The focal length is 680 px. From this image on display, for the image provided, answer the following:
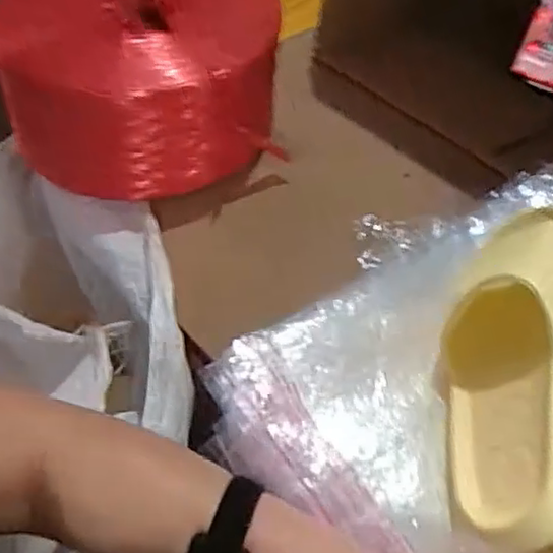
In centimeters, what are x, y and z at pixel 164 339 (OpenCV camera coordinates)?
(-8.9, 5.0, 54.5)

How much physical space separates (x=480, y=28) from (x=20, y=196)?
54.1cm

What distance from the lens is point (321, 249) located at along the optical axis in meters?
0.636

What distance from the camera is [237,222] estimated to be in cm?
63.6

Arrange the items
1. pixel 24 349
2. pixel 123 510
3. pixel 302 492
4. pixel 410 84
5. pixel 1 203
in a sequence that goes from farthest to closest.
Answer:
pixel 410 84, pixel 1 203, pixel 24 349, pixel 302 492, pixel 123 510

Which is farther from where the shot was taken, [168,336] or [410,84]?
[410,84]

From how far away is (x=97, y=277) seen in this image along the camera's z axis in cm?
63.2

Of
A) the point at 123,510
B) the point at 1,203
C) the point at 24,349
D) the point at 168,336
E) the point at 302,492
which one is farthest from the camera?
the point at 1,203

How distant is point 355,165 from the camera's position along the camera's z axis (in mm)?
690

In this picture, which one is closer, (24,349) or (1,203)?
(24,349)

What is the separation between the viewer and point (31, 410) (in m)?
0.415

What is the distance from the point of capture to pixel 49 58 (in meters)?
0.574

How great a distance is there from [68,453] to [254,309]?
0.279 m

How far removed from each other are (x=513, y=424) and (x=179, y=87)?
357 millimetres

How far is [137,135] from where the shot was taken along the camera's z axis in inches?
22.56

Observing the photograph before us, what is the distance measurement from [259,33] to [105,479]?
0.370m

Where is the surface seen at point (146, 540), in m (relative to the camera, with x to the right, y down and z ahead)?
(-0.077, 0.158, 0.414)

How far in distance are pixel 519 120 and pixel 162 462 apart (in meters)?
0.629

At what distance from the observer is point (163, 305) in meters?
0.555

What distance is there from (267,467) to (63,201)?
0.324 meters

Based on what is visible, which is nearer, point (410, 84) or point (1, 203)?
point (1, 203)

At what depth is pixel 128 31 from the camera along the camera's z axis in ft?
1.976

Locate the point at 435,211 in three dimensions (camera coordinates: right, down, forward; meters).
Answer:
(0.149, -0.060, 0.634)
